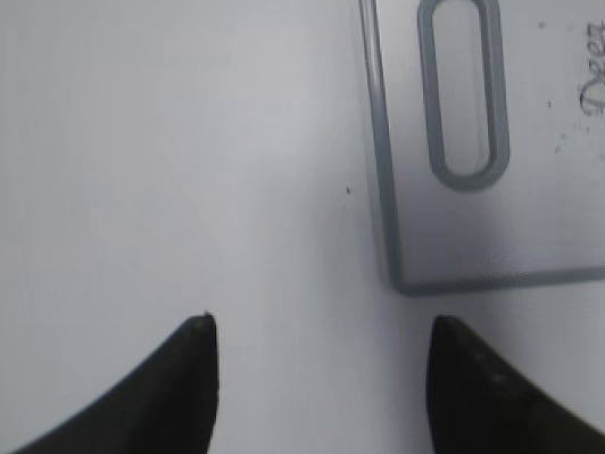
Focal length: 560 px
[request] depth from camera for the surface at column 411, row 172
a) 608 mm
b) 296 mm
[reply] b
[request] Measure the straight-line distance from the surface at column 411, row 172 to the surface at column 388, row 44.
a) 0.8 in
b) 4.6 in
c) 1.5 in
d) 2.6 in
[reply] d
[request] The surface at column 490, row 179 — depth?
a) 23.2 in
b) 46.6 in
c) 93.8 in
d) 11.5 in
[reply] d
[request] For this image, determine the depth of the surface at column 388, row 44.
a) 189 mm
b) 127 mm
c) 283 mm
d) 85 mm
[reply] c
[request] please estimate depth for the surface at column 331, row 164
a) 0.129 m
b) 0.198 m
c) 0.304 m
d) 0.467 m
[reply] c
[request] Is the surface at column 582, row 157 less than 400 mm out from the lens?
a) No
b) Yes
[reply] b
